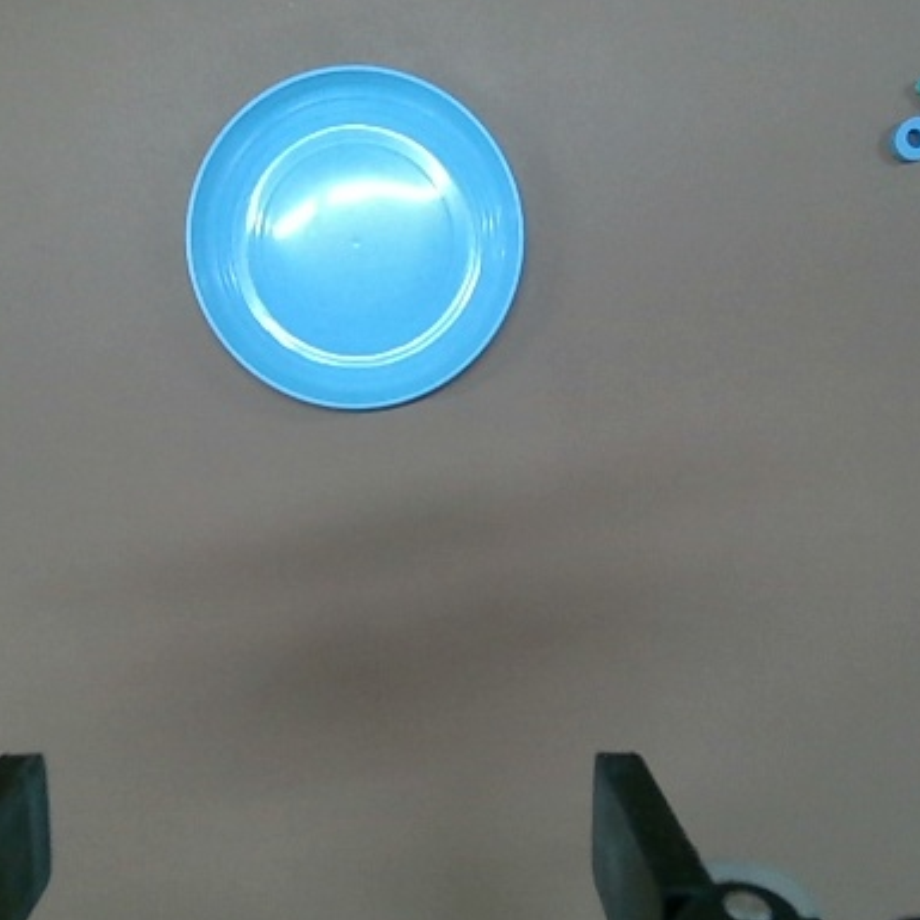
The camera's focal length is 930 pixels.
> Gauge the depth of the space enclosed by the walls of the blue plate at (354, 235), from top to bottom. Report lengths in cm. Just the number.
1.5
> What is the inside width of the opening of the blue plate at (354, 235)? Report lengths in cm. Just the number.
18.5
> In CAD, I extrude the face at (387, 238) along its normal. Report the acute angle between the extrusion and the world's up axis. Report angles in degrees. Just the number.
1
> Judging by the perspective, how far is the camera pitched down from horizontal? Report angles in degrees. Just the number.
80
